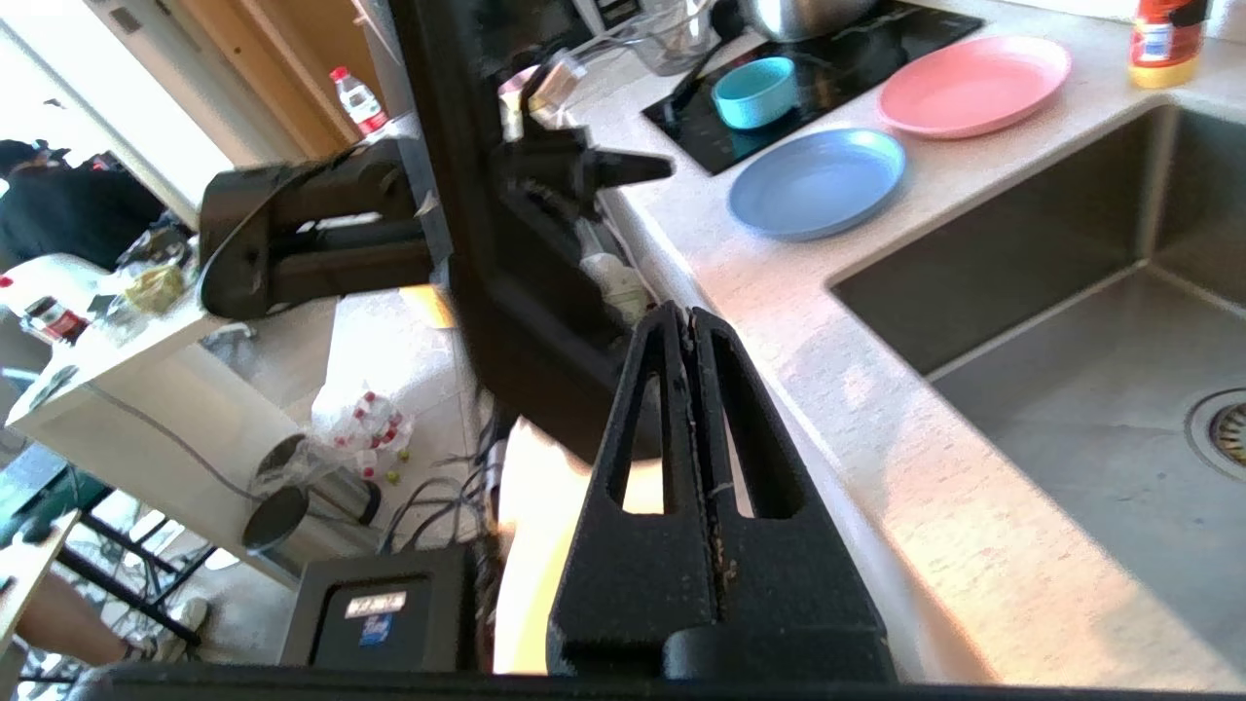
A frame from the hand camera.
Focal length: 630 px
Q1. The light-blue plate near (815, 186) and the teal bowl: which one is nearer to the camera?
A1. The light-blue plate

Q2. How far is the pink plate near (971, 89) from where the picture was taken? Give it in centimetres.
A2. 76.7 cm

Q3. Can you estimate how far the light-blue plate near (815, 186) is from the round drain near (1218, 417)? Give it in centimetres.
A3. 46.0 cm

Q4. The round drain near (1218, 417) is how far from the camera? Give it in centimetres.
A4. 59.6 cm

